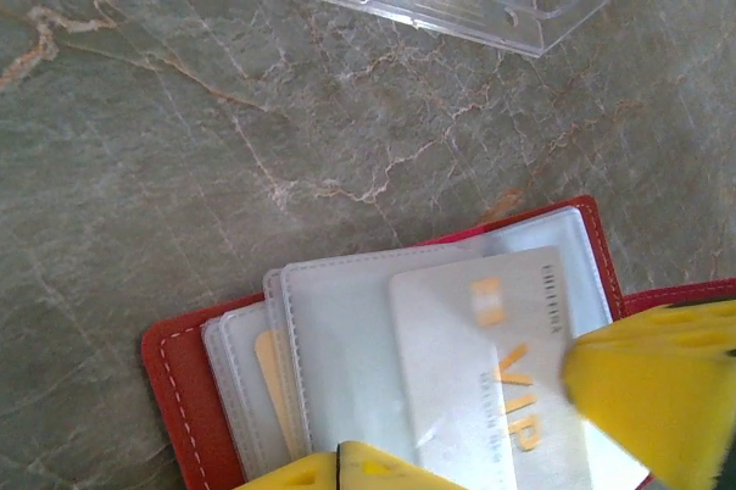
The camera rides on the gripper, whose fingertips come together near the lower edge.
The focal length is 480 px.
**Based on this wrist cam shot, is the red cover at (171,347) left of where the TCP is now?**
yes

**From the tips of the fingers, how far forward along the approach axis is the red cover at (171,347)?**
Still 0.007 m.

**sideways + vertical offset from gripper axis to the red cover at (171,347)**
It's 0.033 m to the left and 0.024 m up in the gripper's frame.

